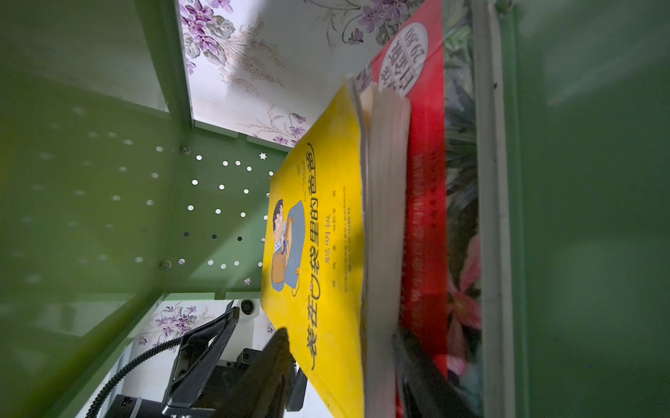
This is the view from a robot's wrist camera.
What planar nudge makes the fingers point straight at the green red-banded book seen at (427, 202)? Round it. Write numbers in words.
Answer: four centimetres to the right / five centimetres up
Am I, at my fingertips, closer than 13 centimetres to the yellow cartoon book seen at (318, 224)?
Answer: yes
